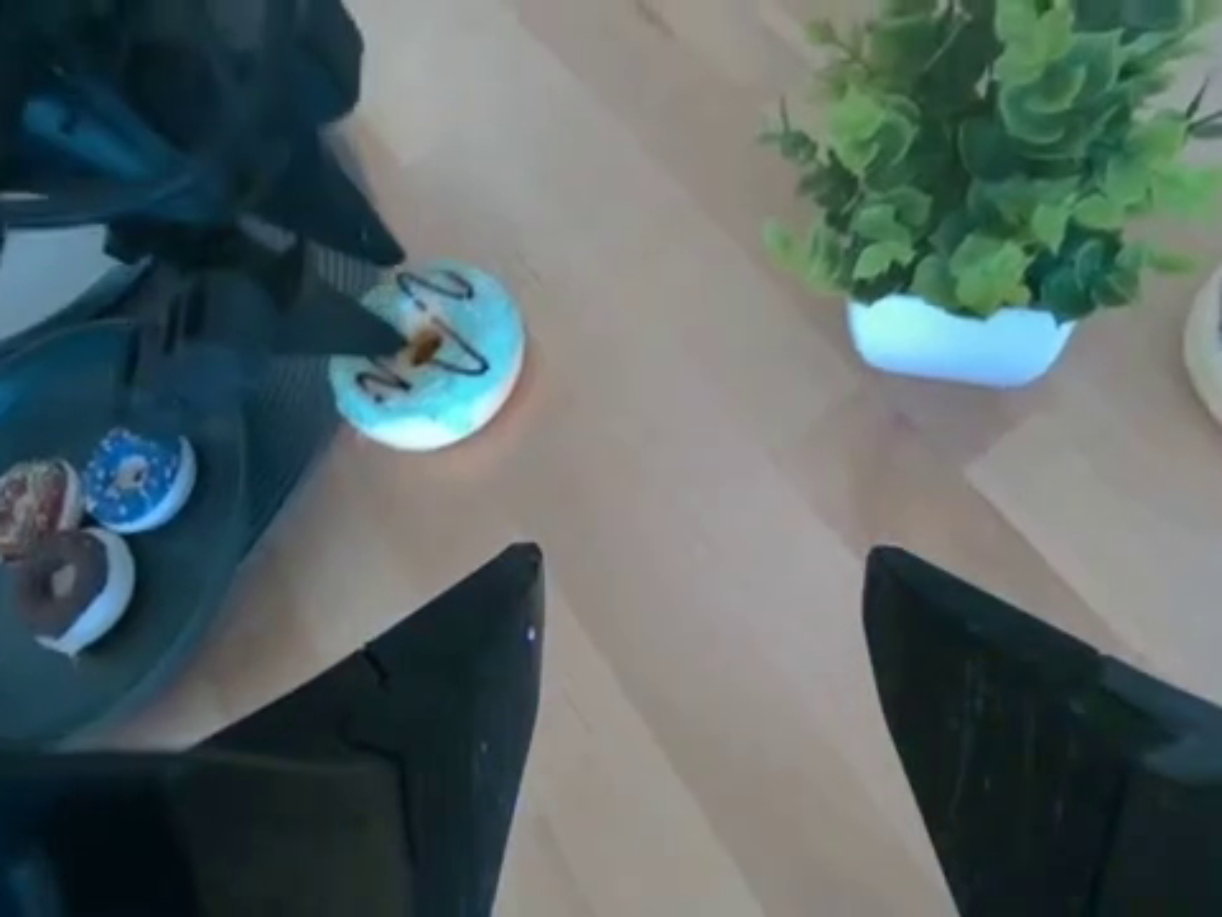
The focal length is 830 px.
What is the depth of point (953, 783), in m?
0.084
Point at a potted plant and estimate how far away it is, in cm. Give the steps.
Pixel: (986, 156)
Opposite edges: (803, 193), (1218, 193)
Apparent size = 1218 - 803 = 415 px
True size ~ 10.2 cm
Distance = focal length * true size / apparent size = 830 * 10.2 / 415 = 20.4 cm
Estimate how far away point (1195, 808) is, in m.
0.053
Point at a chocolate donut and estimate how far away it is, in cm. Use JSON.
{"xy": [75, 571], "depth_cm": 33.2}
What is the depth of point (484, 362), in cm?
32.3
